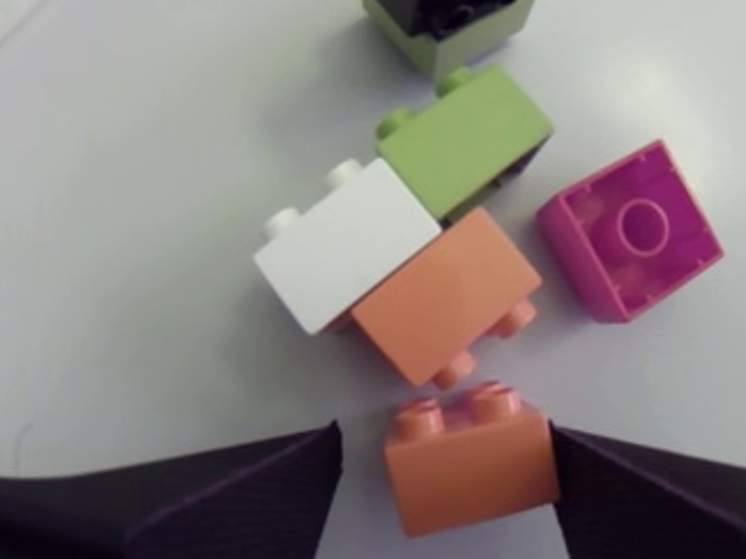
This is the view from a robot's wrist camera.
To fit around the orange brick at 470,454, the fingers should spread 3 cm.
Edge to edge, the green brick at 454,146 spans 2 cm.
